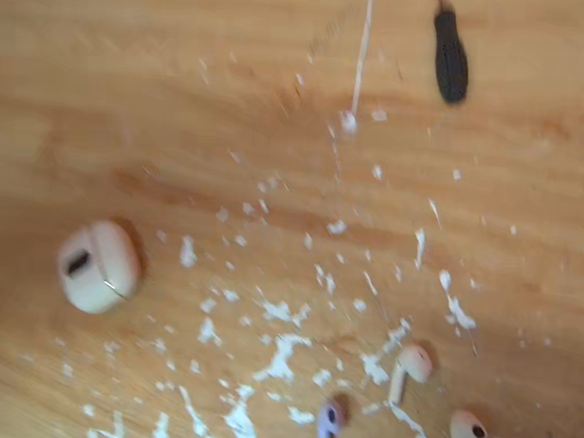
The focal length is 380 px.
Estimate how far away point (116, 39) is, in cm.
35.0
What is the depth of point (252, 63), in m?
0.31
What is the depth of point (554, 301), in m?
0.21
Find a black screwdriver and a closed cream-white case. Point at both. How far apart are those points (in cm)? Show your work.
Black screwdriver: pixel (449, 55), depth ≈ 26.2 cm
Closed cream-white case: pixel (99, 265), depth ≈ 23.7 cm
Difference across the image ≈ 26.2 cm
Depth difference = 26.2 - 23.7 = 2.5 cm
Straight-line distance = √(difference across the image² + depth difference²) = √(26.2² + 2.5²) = 26.3 cm
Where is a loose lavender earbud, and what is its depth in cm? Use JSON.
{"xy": [330, 433], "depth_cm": 20.2}
